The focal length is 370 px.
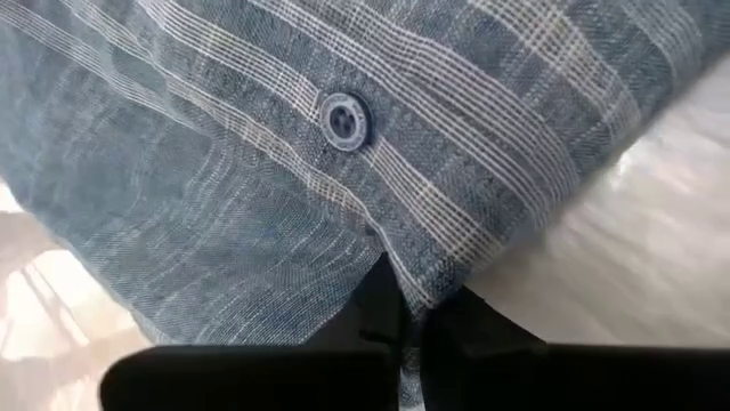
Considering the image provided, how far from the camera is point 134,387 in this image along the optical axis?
0.118ft

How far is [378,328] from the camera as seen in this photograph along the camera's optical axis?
0.215 feet

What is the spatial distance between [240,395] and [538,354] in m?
0.035

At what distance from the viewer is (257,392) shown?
0.117 feet

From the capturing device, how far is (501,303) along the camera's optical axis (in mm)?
111

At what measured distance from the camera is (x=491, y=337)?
6.4 centimetres

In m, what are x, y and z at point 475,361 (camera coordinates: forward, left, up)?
(0.060, -0.018, -0.025)

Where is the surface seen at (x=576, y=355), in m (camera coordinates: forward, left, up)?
(0.039, -0.022, -0.016)

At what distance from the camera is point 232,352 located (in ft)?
0.112

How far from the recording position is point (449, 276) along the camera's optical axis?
0.083 metres

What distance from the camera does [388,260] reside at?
9.8 centimetres

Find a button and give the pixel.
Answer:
(341, 118)
